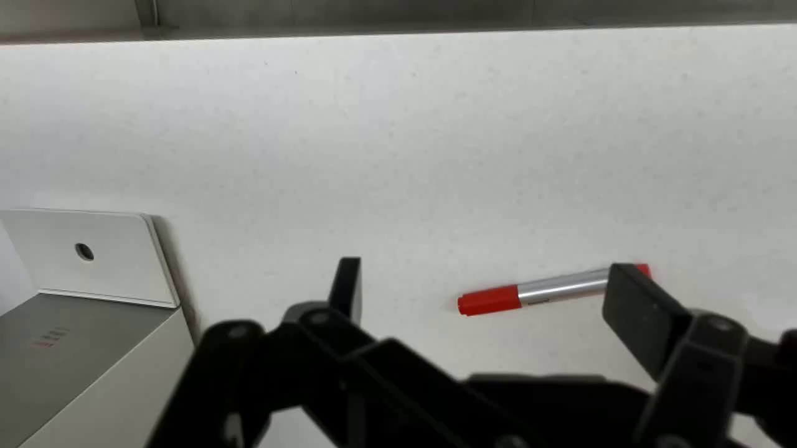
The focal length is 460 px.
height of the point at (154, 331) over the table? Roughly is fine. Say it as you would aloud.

five centimetres

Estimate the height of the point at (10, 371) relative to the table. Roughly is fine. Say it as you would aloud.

twelve centimetres

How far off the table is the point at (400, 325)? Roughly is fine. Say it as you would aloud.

zero centimetres

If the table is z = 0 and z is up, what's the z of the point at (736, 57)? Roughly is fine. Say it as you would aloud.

zero centimetres

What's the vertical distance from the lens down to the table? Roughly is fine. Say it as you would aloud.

thirty-two centimetres

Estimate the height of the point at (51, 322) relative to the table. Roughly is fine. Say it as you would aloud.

six centimetres

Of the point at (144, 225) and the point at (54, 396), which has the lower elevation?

the point at (144, 225)

